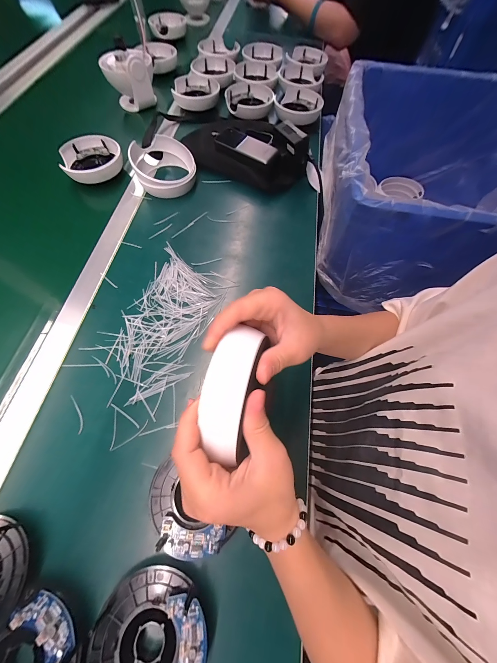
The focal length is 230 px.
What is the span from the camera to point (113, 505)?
26.0 cm

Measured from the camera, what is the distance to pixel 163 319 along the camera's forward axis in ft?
1.155

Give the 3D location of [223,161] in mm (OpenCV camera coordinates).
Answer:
(-51, -349, 476)

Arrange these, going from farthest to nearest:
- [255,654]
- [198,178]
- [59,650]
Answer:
1. [198,178]
2. [255,654]
3. [59,650]

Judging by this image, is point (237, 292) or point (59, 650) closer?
point (59, 650)

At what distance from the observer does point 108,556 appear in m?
0.239

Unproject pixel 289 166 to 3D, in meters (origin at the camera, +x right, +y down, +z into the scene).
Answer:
(0.083, -0.330, 0.465)

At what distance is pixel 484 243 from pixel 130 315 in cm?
53.0

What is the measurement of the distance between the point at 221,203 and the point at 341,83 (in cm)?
114.1

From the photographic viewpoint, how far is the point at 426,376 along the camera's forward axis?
0.207 metres

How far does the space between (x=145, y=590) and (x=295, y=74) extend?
1101 mm

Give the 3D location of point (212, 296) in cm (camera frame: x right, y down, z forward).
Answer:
(-5.8, -5.7, 37.4)

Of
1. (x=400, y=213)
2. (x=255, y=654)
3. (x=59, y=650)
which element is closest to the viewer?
(x=59, y=650)

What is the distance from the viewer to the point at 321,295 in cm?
55.8

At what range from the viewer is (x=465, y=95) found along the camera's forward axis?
0.512m

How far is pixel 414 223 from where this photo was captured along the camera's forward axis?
1.089ft

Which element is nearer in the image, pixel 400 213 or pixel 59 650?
pixel 59 650

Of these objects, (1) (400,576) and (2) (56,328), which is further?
(2) (56,328)

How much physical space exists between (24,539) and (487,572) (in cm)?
38.7

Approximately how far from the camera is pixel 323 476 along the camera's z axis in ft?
1.092

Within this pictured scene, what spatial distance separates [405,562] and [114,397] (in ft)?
1.080

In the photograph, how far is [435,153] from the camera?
602 mm

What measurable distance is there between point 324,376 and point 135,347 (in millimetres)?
288
